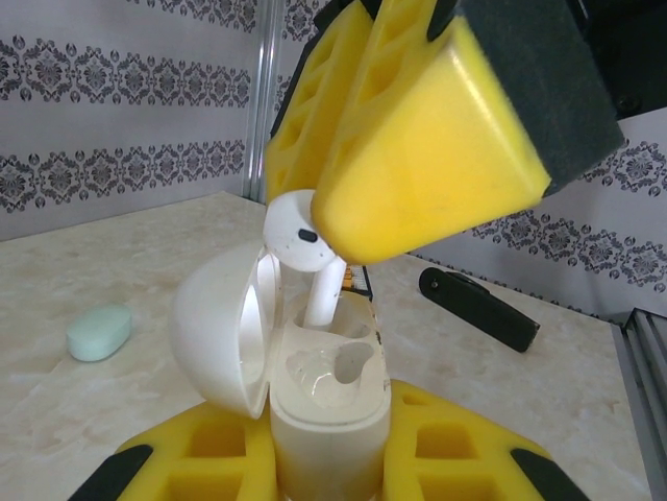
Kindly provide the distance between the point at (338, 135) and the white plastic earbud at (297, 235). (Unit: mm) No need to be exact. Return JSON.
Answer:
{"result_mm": 20}
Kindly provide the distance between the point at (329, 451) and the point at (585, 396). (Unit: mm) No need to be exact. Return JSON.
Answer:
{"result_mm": 447}
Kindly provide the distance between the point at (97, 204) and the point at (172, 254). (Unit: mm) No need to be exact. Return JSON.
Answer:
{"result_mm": 164}
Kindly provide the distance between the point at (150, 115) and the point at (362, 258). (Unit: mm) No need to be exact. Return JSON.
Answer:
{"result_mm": 666}
